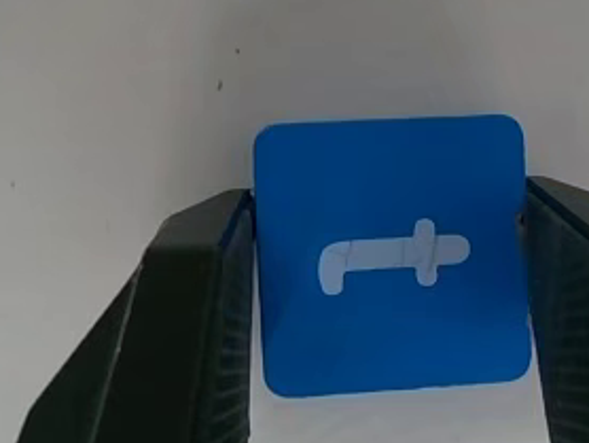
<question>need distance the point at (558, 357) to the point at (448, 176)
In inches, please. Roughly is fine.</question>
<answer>1 in</answer>
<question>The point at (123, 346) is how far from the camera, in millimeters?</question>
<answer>69 mm</answer>
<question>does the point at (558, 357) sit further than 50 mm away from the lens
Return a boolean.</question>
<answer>True</answer>
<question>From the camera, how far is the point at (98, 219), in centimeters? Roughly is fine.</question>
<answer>11 cm</answer>
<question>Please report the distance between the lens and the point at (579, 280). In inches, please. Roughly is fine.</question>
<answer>3 in</answer>
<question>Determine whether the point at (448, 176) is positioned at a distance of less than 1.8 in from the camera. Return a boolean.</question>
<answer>False</answer>
